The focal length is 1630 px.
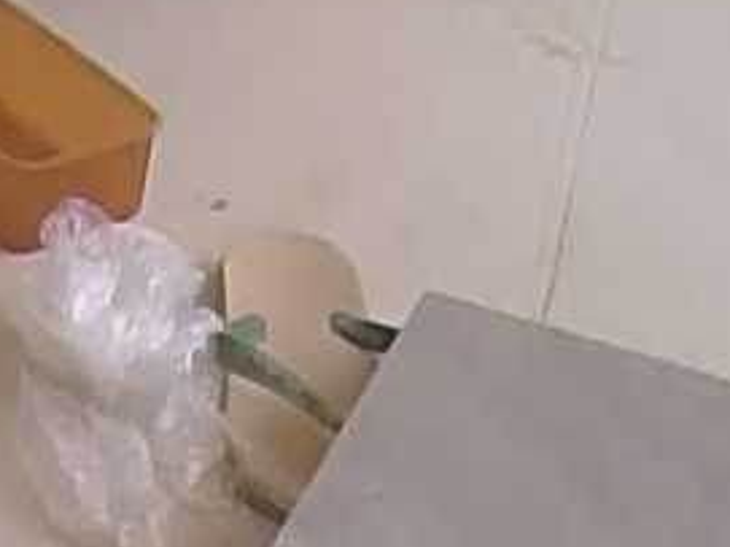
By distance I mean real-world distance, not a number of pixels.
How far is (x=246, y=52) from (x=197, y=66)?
0.044 meters

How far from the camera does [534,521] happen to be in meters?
0.686

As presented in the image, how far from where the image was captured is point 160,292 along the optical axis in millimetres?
877

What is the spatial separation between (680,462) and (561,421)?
53mm

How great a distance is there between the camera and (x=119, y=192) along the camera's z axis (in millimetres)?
993

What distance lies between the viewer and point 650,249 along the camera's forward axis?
103.9cm

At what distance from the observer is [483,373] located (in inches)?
30.86

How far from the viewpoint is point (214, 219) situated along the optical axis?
1.065m

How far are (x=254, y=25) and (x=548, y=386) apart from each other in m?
0.740

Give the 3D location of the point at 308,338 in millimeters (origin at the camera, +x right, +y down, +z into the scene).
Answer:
(-32, 36, 930)

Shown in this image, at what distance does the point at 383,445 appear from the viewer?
72.1 centimetres

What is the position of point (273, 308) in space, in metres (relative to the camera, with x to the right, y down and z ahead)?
(-0.052, 0.020, 0.927)

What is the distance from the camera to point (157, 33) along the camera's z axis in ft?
4.646

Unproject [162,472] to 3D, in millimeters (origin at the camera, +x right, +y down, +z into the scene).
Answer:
(-101, 100, 816)

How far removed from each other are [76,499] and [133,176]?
0.863ft

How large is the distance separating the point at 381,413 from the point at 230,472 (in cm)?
10.7

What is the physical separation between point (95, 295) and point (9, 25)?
1.037 feet

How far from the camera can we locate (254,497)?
2.579ft
